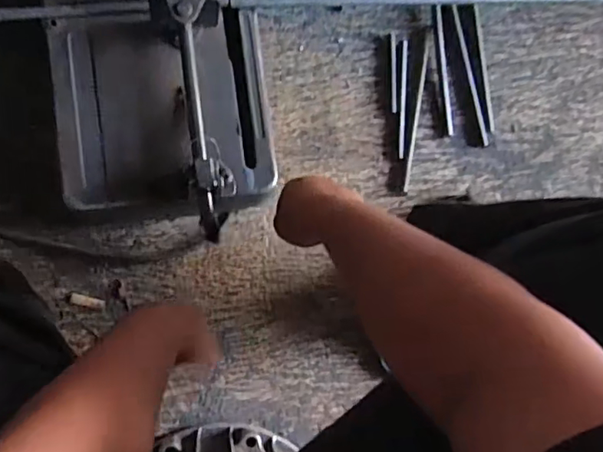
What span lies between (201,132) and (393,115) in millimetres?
289

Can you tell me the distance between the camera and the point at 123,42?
24.37 inches

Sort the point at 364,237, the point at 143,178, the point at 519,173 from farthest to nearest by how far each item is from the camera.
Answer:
the point at 519,173 > the point at 143,178 > the point at 364,237

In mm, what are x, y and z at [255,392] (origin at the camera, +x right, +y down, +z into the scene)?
(-60, 214, 685)

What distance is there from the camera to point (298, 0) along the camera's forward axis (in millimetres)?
759

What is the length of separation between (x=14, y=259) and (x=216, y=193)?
0.277 m

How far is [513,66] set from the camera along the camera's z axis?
0.819m

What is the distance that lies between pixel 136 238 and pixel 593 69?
2.276 feet

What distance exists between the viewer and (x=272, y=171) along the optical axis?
66.0cm

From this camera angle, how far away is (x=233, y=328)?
0.688m

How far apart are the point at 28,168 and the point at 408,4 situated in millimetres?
561

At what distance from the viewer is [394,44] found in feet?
2.569

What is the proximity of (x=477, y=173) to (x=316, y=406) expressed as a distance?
389 millimetres

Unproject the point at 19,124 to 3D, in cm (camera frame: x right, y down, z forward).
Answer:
(-35.7, -12.7, 66.3)

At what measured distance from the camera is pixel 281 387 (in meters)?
0.693

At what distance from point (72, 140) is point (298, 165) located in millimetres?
284

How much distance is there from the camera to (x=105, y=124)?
622 millimetres

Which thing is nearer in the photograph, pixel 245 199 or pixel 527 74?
pixel 245 199

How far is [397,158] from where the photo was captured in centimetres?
76.7

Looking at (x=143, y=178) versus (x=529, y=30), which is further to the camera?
(x=529, y=30)

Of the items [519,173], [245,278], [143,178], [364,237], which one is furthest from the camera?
[519,173]

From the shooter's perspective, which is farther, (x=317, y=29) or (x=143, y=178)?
(x=317, y=29)

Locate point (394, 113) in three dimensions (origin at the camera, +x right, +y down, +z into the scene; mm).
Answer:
(124, -152, 768)
